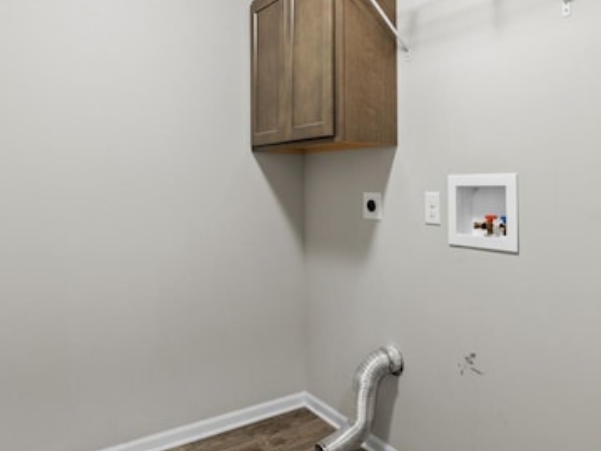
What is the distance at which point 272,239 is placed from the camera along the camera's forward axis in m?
2.61

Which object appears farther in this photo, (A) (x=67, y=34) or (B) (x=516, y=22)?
(A) (x=67, y=34)

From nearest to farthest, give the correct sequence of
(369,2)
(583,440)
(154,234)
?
(583,440) → (369,2) → (154,234)

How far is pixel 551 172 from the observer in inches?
55.5

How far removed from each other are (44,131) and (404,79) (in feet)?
4.83

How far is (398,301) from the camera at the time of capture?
2058 millimetres

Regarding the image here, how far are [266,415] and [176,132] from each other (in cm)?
150

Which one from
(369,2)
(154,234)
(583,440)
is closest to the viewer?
(583,440)

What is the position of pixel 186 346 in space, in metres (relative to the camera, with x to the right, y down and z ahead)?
(-0.53, 0.56, 2.42)

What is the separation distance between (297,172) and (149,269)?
0.90 metres

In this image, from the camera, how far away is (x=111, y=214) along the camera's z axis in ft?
7.21

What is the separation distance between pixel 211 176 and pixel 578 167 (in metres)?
1.64

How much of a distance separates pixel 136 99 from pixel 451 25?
1.39m

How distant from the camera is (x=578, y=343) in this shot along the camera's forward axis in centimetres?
139

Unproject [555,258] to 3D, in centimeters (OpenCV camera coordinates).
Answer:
(78, 10, 143)

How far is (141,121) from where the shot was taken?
2227 mm

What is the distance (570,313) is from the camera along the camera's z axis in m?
1.40

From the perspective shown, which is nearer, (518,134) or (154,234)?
(518,134)

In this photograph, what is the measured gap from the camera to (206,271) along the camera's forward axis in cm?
243

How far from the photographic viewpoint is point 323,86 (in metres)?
1.89

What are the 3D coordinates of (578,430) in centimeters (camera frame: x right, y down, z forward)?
(82, 60, 141)

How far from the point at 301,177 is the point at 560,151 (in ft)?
4.94

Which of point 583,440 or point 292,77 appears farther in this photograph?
point 292,77
